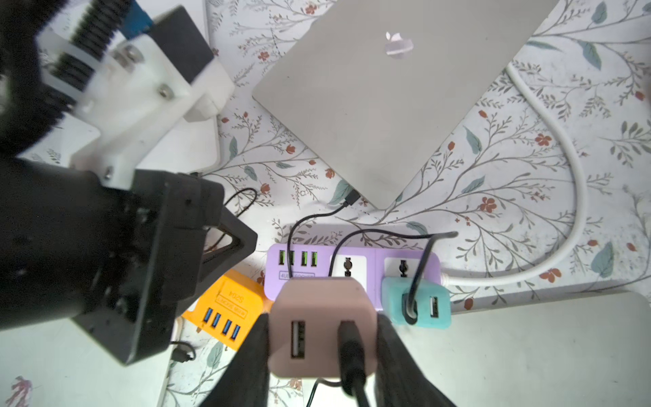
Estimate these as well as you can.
What's the distance from my viewpoint to the thick black lead @ <350, 342>? Reply in plain English.
Close to 7.4cm.
What's the distance from my viewpoint to the pink charger @ <317, 303>? Reply in plain English.
Close to 8.5cm.
What's the distance from my viewpoint to pixel <389, 152>? Reply in plain English.
Close to 24.5cm.
